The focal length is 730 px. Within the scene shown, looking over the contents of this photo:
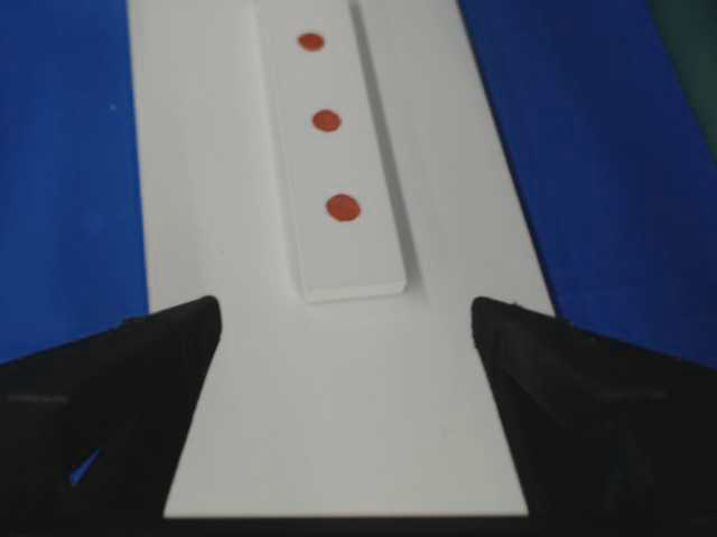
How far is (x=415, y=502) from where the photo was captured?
13.82 inches

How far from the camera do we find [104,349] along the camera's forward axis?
10.7cm

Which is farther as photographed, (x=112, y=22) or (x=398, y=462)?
(x=112, y=22)

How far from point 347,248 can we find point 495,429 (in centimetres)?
12.2

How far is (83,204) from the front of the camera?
409 mm

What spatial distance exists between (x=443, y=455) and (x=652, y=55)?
333mm

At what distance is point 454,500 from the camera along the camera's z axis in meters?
0.35

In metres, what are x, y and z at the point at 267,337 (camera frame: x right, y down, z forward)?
(-0.045, 0.031, 0.381)

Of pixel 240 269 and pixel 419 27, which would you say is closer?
pixel 240 269

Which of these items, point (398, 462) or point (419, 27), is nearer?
point (398, 462)

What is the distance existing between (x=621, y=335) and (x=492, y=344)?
0.30m

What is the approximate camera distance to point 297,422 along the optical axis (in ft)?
1.19

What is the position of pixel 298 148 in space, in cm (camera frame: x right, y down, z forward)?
(-3.2, -7.6, 42.3)

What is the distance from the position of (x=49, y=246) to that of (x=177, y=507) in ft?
0.52

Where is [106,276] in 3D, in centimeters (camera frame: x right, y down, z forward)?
(-13.3, -0.1, 39.3)

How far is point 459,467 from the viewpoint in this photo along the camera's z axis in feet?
1.19

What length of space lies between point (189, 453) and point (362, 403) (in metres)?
0.09

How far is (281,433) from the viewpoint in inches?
14.14

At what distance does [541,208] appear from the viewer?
44.5 cm

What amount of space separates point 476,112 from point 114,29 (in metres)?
0.24

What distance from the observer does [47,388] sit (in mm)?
89
